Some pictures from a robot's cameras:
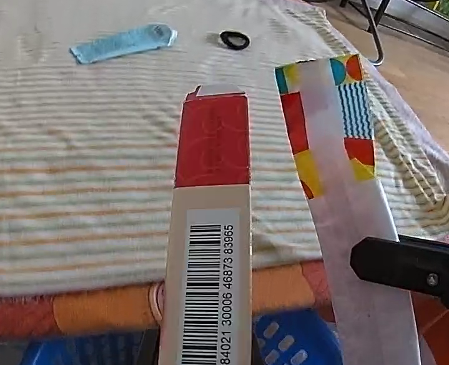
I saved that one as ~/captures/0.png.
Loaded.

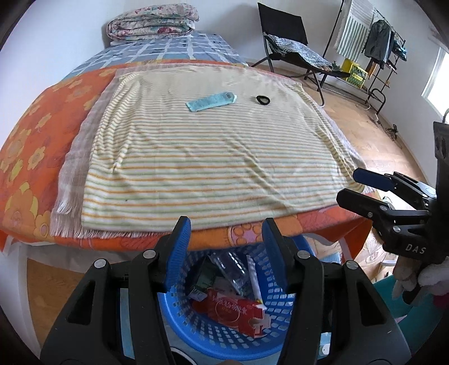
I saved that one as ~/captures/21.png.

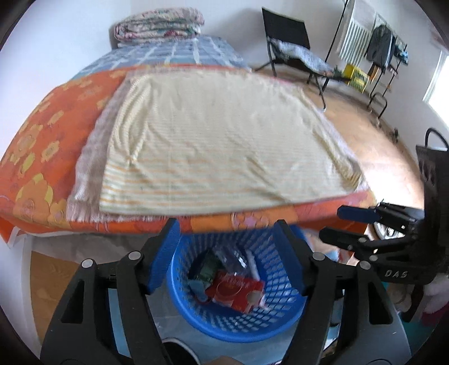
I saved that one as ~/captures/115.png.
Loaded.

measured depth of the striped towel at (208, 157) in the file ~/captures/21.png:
24.8 centimetres
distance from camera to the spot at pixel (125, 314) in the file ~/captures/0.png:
19.4 centimetres
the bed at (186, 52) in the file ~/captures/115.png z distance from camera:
78.1 centimetres
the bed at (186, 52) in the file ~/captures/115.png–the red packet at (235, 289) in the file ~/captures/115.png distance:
108.0 centimetres
